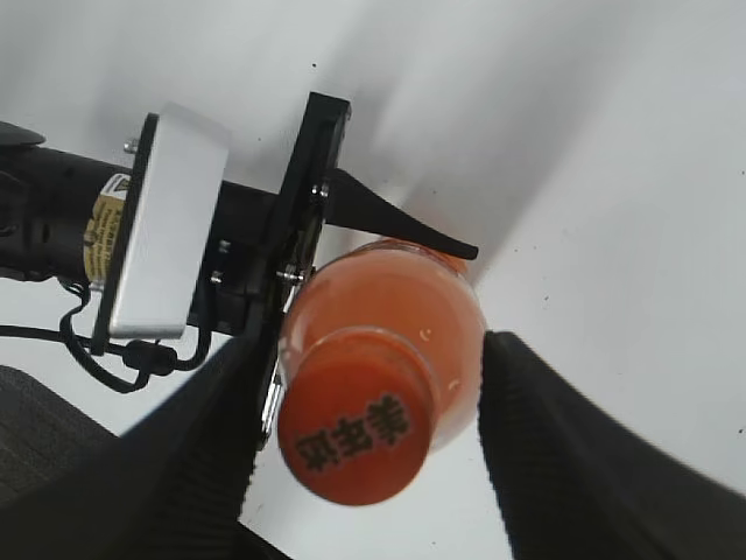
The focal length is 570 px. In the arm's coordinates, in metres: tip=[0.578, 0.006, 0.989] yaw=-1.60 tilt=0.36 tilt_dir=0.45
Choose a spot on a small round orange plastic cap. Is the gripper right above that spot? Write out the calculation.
Small round orange plastic cap: at (356, 422)
Going straight down, the gripper lands at: (370, 378)
Error right in the image: about 0.000 m
Error up in the image: about -0.002 m
Image right, in the arm's axes = (cos(yaw), sin(yaw)) = (cos(-1.60), sin(-1.60)) = (-0.029, -1.000)
Image up, in the arm's axes = (-sin(yaw), cos(yaw)) = (1.000, -0.029)
Move = error right * image right + error up * image up = 0.000 * (-0.029, -1.000) + (-0.002) * (1.000, -0.029) = (-0.002, 0.000) m
Goal = tip + move = (0.578, 0.006) + (-0.002, 0.000) = (0.576, 0.006) m
Distance to move = sqrt((-0.002)^2 + 0.000^2) = 0.002 m
Lined up (within 0.02 m)? 0.002 < 0.02, so yes
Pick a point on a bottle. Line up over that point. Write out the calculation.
Bottle: at (381, 335)
Going straight down, the gripper lands at: (370, 378)
Error right in the image: about 0.004 m
Error up in the image: about 0.011 m
Image right, in the arm's axes = (cos(yaw), sin(yaw)) = (cos(-1.60), sin(-1.60)) = (-0.029, -1.000)
Image up, in the arm's axes = (-sin(yaw), cos(yaw)) = (1.000, -0.029)
Move = error right * image right + error up * image up = 0.004 * (-0.029, -1.000) + 0.011 * (1.000, -0.029) = (0.011, -0.004) m
Goal = tip + move = (0.578, 0.006) + (0.011, -0.004) = (0.589, 0.002) m
Distance to move = sqrt(0.011^2 + (-0.004)^2) = 0.012 m
Lined up already (within 0.02 m)? 0.012 < 0.02, so yes
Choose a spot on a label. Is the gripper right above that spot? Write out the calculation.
Label: at (101, 230)
Going straight down, the gripper lands at: (370, 378)
Error right in the image: about -0.127 m
Error up in the image: about 0.025 m
Image right, in the arm's axes = (cos(yaw), sin(yaw)) = (cos(-1.60), sin(-1.60)) = (-0.029, -1.000)
Image up, in the arm's axes = (-sin(yaw), cos(yaw)) = (1.000, -0.029)
Move = error right * image right + error up * image up = -0.127 * (-0.029, -1.000) + 0.025 * (1.000, -0.029) = (0.029, 0.126) m
Goal = tip + move = (0.578, 0.006) + (0.029, 0.126) = (0.607, 0.132) m
Distance to move = sqrt(0.029^2 + 0.126^2) = 0.129 m
Lined up (within 0.02 m)? 0.129 >= 0.02, so no
